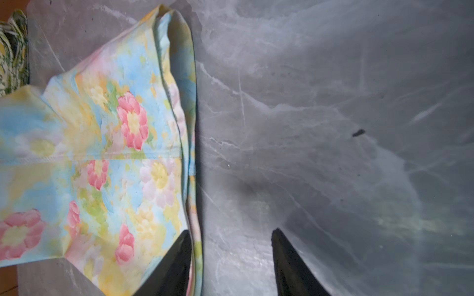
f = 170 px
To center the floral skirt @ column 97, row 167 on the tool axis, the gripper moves 16.6 cm to the left and 2.7 cm down.
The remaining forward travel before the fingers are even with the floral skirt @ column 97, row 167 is 10.8 cm.
